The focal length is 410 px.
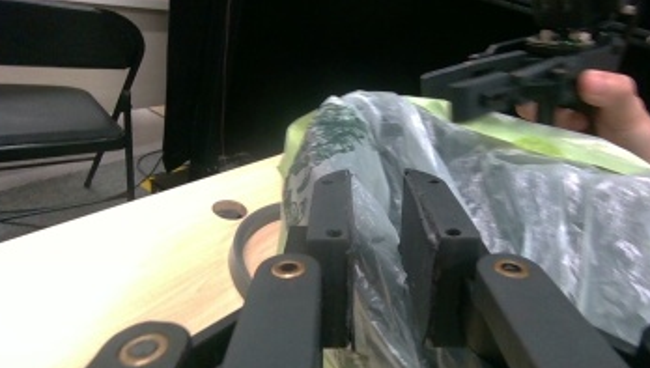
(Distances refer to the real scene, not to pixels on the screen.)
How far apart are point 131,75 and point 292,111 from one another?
1.849ft

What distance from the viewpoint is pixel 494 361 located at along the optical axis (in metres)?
0.068

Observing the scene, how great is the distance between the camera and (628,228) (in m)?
0.157

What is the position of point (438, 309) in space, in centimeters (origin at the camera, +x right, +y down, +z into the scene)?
(2.3, 2.5, 8.1)

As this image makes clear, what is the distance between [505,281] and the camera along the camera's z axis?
0.068 m

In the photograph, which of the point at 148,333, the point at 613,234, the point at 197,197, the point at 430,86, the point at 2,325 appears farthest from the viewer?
the point at 197,197

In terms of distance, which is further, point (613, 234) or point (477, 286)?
point (613, 234)

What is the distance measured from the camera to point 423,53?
3.948ft

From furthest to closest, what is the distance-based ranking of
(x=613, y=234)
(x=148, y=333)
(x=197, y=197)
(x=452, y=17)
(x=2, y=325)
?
(x=452, y=17) > (x=197, y=197) > (x=2, y=325) > (x=613, y=234) > (x=148, y=333)

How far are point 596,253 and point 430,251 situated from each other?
111 millimetres

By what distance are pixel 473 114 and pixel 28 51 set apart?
104.8cm

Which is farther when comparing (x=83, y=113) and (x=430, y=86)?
(x=83, y=113)

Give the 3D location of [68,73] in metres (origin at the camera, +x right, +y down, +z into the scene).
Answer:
(-0.852, -0.366, 1.352)

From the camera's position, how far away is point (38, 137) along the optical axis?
1.048m

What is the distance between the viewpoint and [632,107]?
25.1 centimetres

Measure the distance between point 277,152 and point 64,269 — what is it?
120.4 cm

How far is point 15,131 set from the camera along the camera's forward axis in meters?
1.027

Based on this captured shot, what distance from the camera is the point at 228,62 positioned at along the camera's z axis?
1480 millimetres

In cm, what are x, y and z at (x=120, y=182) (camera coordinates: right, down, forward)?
(-81.8, -0.8, 163.7)

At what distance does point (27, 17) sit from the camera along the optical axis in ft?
2.829

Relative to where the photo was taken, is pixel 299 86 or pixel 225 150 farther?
pixel 225 150

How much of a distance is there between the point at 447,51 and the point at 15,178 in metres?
1.542

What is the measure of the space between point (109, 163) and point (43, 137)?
698 millimetres
